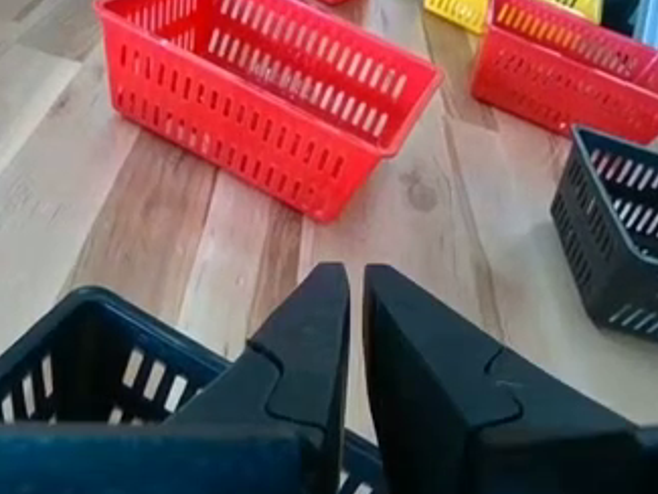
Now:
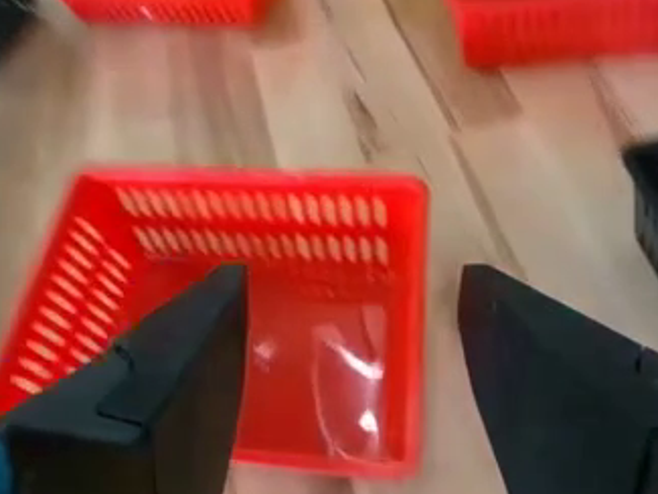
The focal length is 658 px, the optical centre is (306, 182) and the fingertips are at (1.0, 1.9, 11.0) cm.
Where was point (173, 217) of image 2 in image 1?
[249, 27]
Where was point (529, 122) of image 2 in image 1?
[501, 136]
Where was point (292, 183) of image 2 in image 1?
[353, 38]
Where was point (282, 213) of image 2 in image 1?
[330, 60]
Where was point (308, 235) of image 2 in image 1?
[336, 87]
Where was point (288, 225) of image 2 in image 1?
[328, 71]
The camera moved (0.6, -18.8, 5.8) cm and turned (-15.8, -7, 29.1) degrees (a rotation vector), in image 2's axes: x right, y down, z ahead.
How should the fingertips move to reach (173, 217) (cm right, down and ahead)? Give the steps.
Same point in image 1: (249, 27)
Lens distortion: small
With the camera's turn undone = (249, 27) rotated by (15.8, 7, -29.1) degrees = (202, -139)
Parallax in y = -139 - 217 = -356 px
Pixels from centre = -139 - 182 = -321 px
Depth = (focal length × move down - pixels from centre × move ahead) / parallax = (658 × (-18.8) - (-321) × 5.8) / (-356) = (-12370.4 - (-1861.8)) / (-356) = -10508.6 / (-356) = 29.5 cm
Right of the camera = (x - centre x) × depth / focal length = (173 - 306) × 29.5 / 658 = -6.0 cm
Down from the camera = (y - centre y) × depth / focal length = (217 - 182) × 29.5 / 658 = 1.6 cm
Offset = (right, down, depth) - fingertips = (-6.0, 1.6, 29.5) - (1.0, 1.9, 11.0) = (-7.0, -0.3, 18.5) cm
Would closing now pinch that exact spot? no
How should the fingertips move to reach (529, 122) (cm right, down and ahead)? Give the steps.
Same point in image 1: (501, 136)
Lens distortion: small
With the camera's turn undone = (501, 136) rotated by (15.8, 7, -29.1) degrees = (506, -179)
Parallax in y = -179 - 122 = -301 px
Pixels from centre = -179 - 182 = -361 px
Depth = (focal length × move down - pixels from centre × move ahead) / parallax = (658 × (-18.8) - (-361) × 5.8) / (-301) = (-12370.4 - (-2093.8)) / (-301) = -10276.6 / (-301) = 34.1 cm
Right of the camera = (x - centre x) × depth / focal length = (529 - 306) × 34.1 / 658 = 11.6 cm
Down from the camera = (y - centre y) × depth / focal length = (122 - 182) × 34.1 / 658 = -3.1 cm
Offset = (right, down, depth) - fingertips = (11.6, -3.1, 34.1) - (1.0, 1.9, 11.0) = (10.6, -5.0, 23.1) cm
Would closing now pinch that exact spot? no
